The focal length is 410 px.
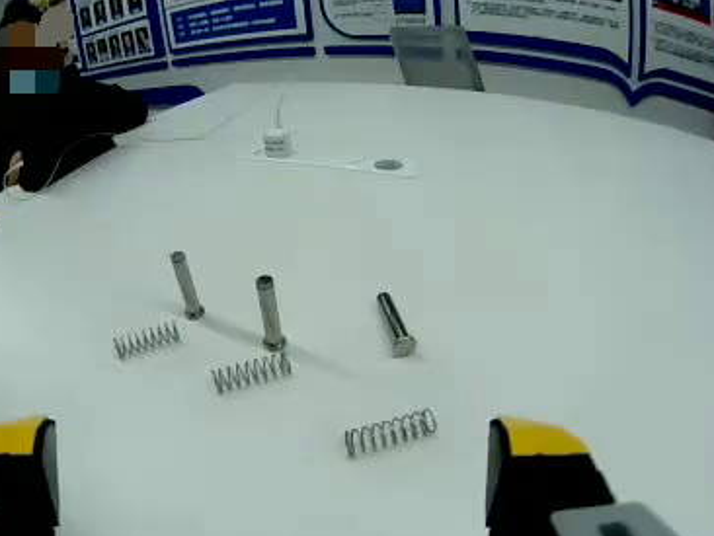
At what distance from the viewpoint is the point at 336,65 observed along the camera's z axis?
7.306 feet

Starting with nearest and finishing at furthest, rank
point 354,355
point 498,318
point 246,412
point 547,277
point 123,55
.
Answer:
point 246,412, point 354,355, point 498,318, point 547,277, point 123,55

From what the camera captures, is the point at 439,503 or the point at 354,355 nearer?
the point at 439,503

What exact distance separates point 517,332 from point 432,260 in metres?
0.111

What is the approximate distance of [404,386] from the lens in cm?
25.8

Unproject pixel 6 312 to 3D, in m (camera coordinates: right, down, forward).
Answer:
(-0.339, 0.054, 0.295)

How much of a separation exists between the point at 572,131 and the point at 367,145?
0.440m

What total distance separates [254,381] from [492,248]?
25.3 centimetres

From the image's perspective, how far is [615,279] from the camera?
1.108ft

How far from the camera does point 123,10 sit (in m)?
2.375

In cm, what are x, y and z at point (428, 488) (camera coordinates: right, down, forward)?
(4.3, 11.9, 19.8)

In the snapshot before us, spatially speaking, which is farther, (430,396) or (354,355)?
(354,355)

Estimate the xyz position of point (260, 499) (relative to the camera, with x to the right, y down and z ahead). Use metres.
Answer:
(-0.045, 0.126, 0.191)

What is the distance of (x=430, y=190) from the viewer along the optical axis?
0.493m

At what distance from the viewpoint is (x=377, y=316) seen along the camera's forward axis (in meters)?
0.314

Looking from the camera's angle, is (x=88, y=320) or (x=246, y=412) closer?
(x=246, y=412)

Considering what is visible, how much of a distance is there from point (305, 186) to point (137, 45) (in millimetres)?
3101

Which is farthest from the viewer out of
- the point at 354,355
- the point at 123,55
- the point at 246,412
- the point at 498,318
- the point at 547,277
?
the point at 123,55

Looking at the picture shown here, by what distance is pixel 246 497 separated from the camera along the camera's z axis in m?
0.190

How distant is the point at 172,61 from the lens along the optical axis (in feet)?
8.423

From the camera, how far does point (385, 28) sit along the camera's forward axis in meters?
1.982

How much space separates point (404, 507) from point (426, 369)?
101 mm

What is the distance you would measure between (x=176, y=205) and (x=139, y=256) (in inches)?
4.61
